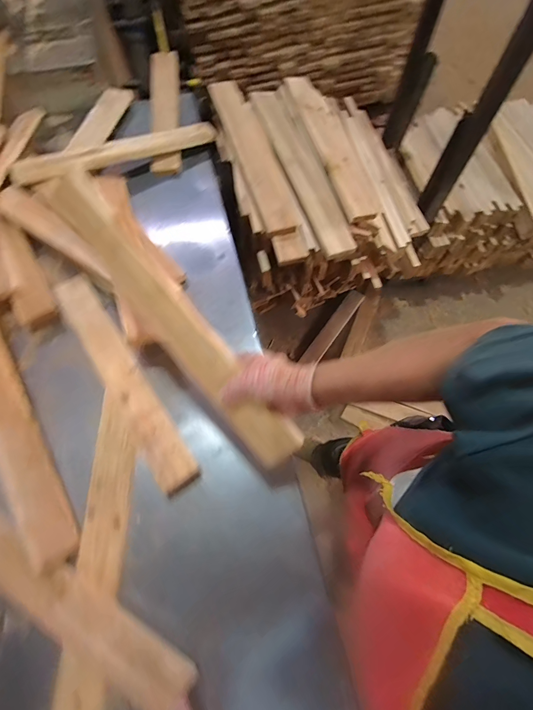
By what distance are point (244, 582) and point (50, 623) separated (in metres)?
0.294

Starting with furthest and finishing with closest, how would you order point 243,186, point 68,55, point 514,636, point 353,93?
point 353,93
point 68,55
point 243,186
point 514,636

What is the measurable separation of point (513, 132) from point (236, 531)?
1.768 metres

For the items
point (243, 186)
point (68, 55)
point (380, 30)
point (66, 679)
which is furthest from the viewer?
point (380, 30)

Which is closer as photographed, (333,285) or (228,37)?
(333,285)

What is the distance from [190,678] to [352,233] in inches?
34.26

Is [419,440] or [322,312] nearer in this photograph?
[419,440]

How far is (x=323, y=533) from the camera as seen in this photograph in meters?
1.258

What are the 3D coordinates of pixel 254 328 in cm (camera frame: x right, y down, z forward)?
(-2.7, -5.6, 71.5)

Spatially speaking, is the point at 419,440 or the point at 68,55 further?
the point at 68,55

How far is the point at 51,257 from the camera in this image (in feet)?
2.495

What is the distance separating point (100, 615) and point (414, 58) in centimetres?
152.2

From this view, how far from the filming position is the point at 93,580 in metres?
0.523

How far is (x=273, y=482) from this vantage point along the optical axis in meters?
0.595

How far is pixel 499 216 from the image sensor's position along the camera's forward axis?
1236mm

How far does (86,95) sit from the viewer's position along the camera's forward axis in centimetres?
98.4

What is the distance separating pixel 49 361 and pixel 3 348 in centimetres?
8.8

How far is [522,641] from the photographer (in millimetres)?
160

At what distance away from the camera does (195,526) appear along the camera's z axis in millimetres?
583

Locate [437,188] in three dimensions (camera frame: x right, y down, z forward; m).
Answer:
(0.559, -0.544, 1.080)

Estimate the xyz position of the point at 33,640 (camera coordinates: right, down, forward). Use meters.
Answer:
(-0.366, 0.449, 0.519)

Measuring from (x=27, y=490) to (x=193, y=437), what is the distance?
27.2 centimetres

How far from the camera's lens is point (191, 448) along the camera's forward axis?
609 millimetres
